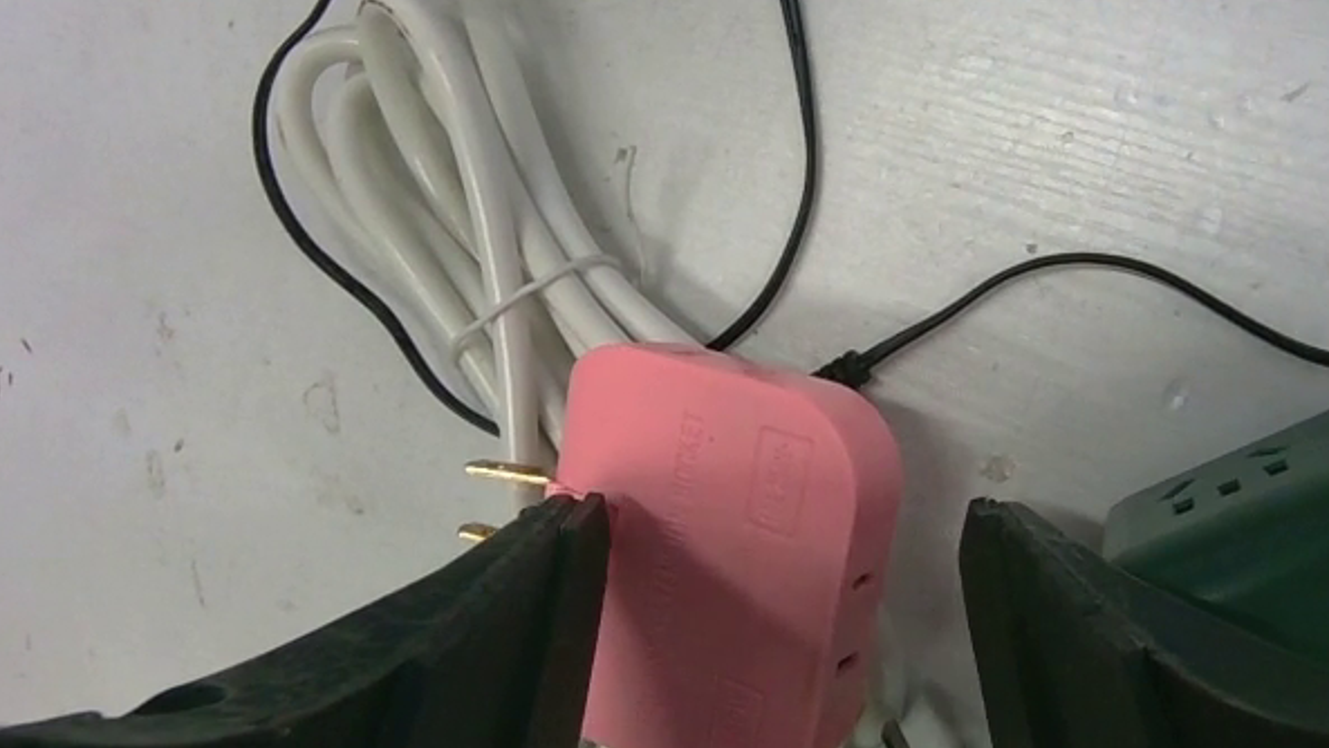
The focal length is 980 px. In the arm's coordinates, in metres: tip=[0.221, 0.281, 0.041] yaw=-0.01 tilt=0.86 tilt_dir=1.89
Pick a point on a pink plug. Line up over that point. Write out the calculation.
Pink plug: at (738, 453)
Where the gripper would land: (780, 513)
Offset right in the image ≈ -0.003 m
Offset up in the image ≈ 0.010 m
Image right, in the arm's axes = (cos(yaw), sin(yaw)) = (cos(-0.01), sin(-0.01)) = (1.000, -0.010)
Image up, in the arm's axes = (-sin(yaw), cos(yaw)) = (0.010, 1.000)
Move = offset right × image right + offset up × image up = -0.003 × (1.000, -0.010) + 0.010 × (0.010, 1.000) = (-0.003, 0.010) m
New position = tip + move = (0.221, 0.281) + (-0.003, 0.010) = (0.218, 0.291) m
Distance to move = √((-0.003)² + 0.010²) = 0.010 m
Lined up before the move (within 0.02 m)? 0.010 < 0.02, so yes
